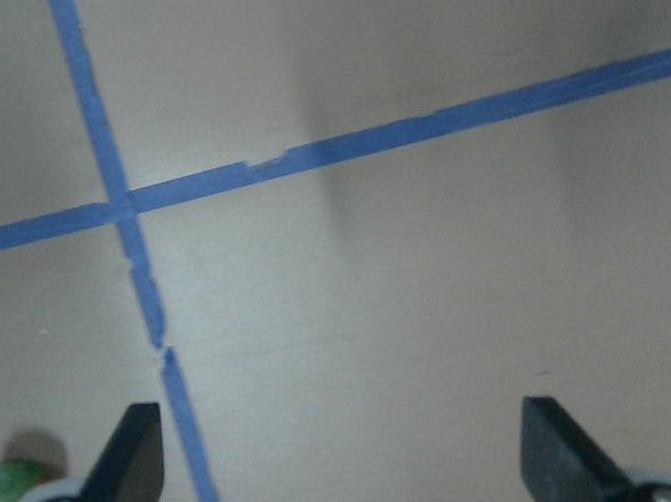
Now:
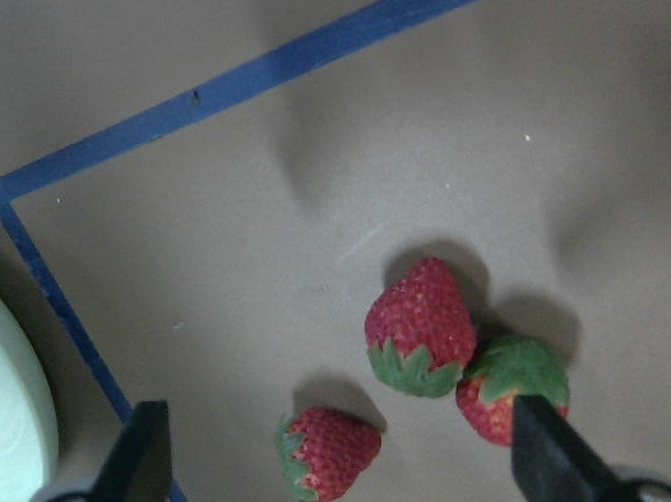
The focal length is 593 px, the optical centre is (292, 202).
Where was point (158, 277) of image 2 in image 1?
out of view
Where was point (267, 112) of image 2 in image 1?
out of view
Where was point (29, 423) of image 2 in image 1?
out of view
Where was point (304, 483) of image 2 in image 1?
out of view
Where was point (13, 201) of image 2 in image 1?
out of view
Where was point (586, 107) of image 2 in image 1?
[75, 316]
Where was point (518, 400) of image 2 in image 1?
on the gripper
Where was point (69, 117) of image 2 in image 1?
out of view
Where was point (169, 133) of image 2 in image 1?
out of view
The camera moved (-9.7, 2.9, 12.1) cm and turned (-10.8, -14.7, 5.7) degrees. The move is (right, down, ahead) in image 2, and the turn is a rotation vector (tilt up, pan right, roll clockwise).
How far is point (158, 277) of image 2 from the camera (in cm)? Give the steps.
Match in image 1: out of view, so can't triangulate
Depth by eye ≈ 21.8 cm
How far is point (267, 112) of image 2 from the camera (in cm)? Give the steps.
Match in image 1: out of view, so can't triangulate
Depth by eye ≈ 18.0 cm
